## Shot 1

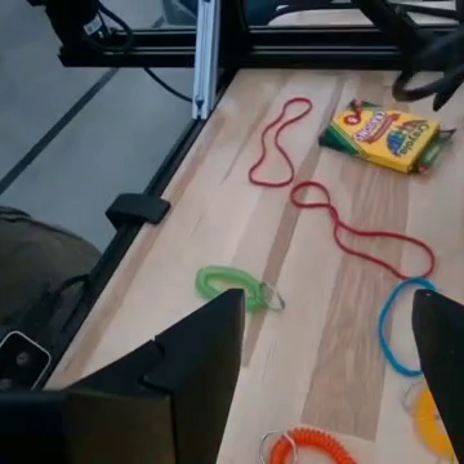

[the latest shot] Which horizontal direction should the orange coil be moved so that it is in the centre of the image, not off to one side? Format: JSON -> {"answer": "left"}
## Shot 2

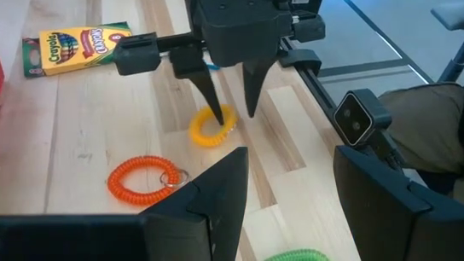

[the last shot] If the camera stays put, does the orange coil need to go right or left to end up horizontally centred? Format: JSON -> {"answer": "right"}
